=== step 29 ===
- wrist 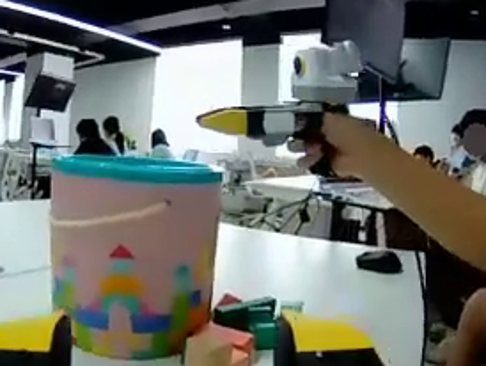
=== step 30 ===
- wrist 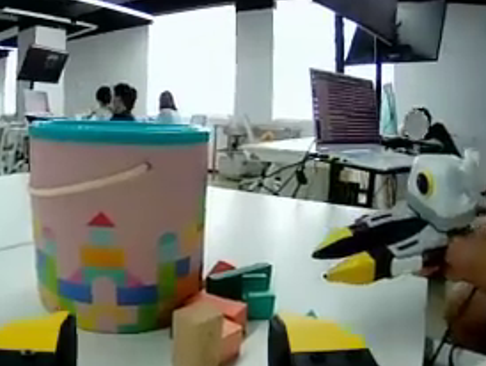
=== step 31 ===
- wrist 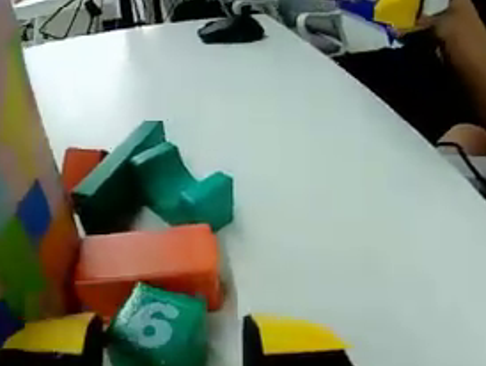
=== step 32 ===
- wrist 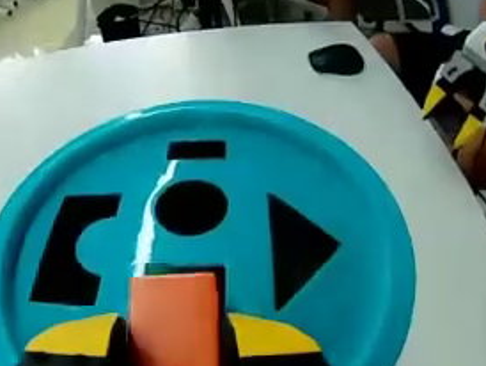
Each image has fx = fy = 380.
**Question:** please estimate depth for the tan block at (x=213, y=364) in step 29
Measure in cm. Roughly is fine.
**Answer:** 29 centimetres.

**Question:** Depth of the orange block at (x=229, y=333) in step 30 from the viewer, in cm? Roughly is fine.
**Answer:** 31 centimetres.

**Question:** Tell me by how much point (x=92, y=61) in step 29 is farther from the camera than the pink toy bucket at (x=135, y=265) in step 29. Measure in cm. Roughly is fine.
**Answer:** 576 centimetres.

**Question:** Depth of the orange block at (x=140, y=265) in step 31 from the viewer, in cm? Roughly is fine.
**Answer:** 15 centimetres.

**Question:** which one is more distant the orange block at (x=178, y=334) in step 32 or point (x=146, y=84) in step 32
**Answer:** Point (x=146, y=84) in step 32.

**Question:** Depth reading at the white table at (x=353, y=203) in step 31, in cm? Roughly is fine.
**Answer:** 23 centimetres.

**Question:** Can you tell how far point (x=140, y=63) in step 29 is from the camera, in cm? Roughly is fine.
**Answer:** 587 centimetres.

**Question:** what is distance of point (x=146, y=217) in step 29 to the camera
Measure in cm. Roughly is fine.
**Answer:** 33 centimetres.

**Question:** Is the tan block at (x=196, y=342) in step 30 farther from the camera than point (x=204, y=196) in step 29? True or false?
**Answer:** False.

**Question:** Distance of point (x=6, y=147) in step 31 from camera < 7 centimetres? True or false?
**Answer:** False.

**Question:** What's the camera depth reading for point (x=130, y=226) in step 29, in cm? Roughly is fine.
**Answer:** 33 centimetres.

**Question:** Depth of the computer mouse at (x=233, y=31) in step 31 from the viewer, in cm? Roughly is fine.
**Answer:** 51 centimetres.

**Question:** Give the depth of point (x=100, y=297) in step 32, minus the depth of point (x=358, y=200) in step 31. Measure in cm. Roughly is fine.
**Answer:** -9 centimetres.

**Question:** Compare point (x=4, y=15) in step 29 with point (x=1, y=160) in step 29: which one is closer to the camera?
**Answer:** Point (x=1, y=160) in step 29.

